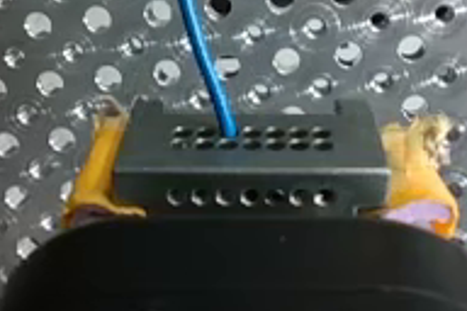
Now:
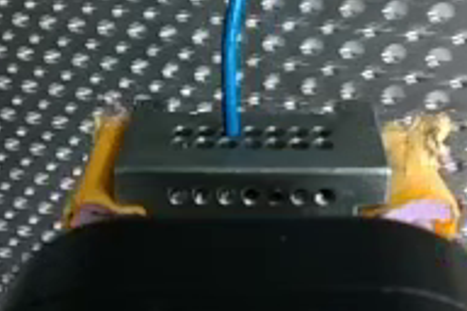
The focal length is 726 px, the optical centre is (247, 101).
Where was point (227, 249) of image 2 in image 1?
on the gripper
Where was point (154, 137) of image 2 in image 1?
on the gripper
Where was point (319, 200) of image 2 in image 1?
moved
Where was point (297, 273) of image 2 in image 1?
on the gripper
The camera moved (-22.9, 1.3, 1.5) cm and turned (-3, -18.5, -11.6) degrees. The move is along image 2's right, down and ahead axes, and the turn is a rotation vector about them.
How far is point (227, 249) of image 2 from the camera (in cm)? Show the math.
Same point in image 1: it moves with the camera, so can't triangulate
Depth ≈ 8.2 cm
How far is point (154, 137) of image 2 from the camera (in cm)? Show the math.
Same point in image 1: it moves with the camera, so can't triangulate
Depth ≈ 12.4 cm
